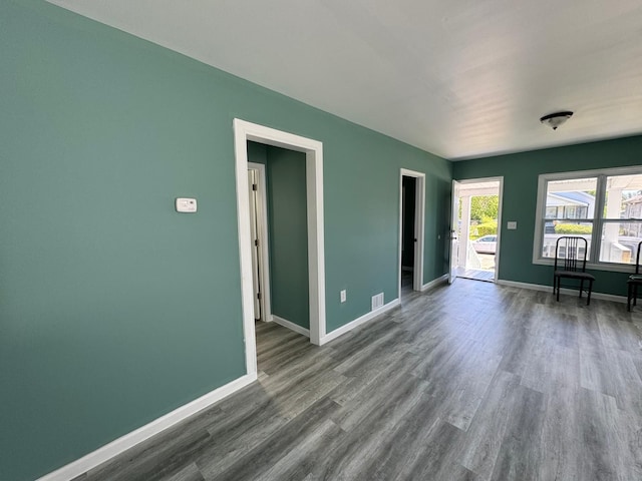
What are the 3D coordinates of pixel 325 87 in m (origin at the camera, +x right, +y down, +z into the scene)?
(0.04, -1.33, 2.19)

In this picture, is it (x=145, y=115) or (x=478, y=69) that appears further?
(x=478, y=69)

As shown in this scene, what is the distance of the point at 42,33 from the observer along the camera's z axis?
1268mm

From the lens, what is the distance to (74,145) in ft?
4.48

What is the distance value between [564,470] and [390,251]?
2.71 meters

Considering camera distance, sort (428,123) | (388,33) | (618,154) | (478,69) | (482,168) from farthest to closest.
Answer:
(482,168), (618,154), (428,123), (478,69), (388,33)

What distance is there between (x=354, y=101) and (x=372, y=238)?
68.1 inches

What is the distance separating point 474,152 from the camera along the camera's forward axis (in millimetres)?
4785

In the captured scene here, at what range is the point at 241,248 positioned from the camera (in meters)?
2.07

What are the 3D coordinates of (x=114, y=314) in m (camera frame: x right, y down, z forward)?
(-1.25, 0.45, 1.52)

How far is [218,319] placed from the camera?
1.99 m

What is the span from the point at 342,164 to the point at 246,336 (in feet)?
6.87

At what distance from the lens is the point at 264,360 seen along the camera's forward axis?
8.48 feet

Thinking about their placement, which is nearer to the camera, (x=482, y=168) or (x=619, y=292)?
(x=619, y=292)

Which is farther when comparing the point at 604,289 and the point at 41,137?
the point at 604,289

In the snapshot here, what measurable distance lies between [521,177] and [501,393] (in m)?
4.36

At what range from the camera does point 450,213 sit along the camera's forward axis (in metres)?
5.12

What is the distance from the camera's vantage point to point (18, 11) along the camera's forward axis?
1211mm

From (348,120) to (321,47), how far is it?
1.37m

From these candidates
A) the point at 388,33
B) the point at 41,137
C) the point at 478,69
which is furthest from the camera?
the point at 478,69

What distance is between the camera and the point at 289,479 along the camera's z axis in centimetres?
142

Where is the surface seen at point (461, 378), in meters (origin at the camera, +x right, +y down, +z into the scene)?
(1.27, 1.24, 2.26)

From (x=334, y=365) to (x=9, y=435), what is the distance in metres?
2.12
